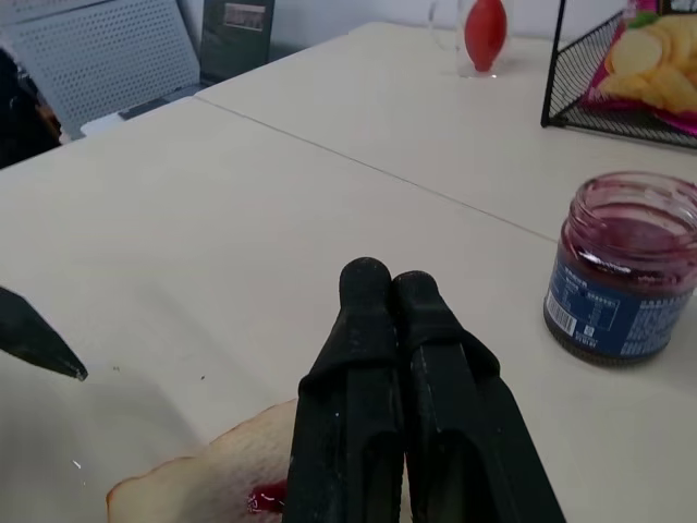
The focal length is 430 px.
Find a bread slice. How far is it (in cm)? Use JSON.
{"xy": [207, 487], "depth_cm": 18.0}
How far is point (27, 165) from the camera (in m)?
0.523
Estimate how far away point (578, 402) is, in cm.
19.7
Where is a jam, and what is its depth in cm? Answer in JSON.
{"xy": [623, 282], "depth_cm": 17.2}
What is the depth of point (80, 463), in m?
0.210
